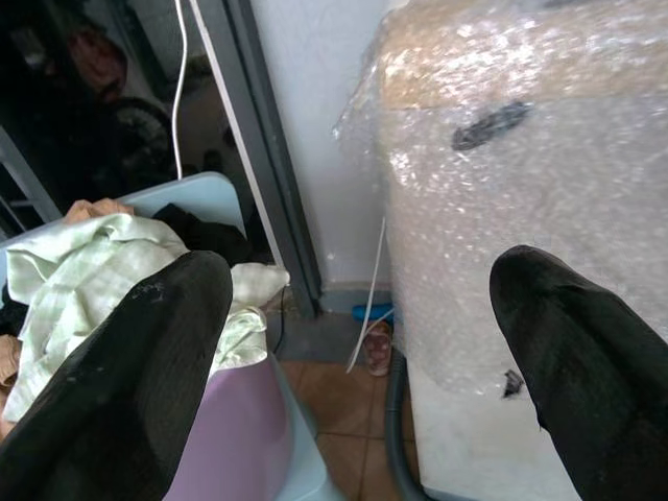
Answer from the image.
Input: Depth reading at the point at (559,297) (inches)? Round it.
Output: I'd say 3 in.
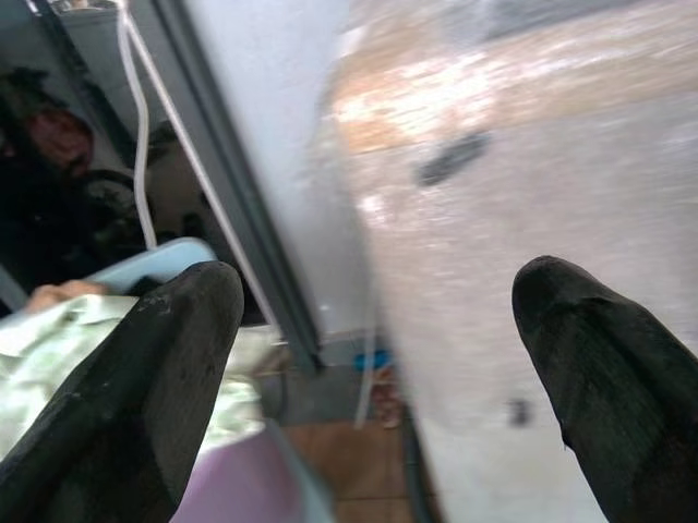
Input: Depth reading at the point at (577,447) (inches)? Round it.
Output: I'd say 3 in.
